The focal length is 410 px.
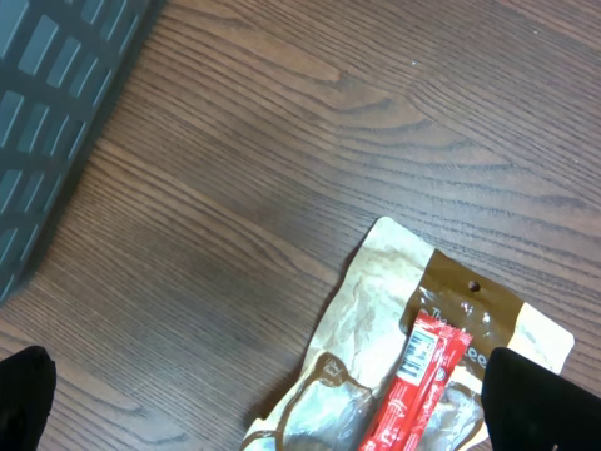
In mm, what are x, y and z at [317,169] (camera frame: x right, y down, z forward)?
(11, -39, 290)

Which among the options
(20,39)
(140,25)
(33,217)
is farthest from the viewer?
(140,25)

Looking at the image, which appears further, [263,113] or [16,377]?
[263,113]

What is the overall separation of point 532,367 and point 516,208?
23.4 cm

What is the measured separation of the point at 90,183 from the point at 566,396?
301 mm

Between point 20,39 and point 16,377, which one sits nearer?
point 16,377

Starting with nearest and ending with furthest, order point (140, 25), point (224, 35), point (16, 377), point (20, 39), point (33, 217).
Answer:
point (16, 377) < point (20, 39) < point (33, 217) < point (140, 25) < point (224, 35)

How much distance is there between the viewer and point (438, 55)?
290mm

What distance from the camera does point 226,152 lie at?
0.289m

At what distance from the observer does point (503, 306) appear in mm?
285

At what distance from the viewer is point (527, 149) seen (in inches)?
11.46

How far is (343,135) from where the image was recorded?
0.290m

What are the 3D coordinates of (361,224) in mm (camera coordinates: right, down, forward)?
(42, 0, 291)

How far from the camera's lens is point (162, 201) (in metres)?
0.290

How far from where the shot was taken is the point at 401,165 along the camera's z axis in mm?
290

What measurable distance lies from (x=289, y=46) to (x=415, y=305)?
0.198 metres

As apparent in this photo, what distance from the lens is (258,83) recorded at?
0.289 metres

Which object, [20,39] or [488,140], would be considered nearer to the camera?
[20,39]

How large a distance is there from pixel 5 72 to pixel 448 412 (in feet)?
0.990

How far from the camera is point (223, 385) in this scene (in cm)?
29.3

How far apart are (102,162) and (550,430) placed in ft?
0.977

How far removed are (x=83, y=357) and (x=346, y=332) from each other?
0.196 metres

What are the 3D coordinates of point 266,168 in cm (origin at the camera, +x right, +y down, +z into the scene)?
(-2.5, -4.1, 29.0)
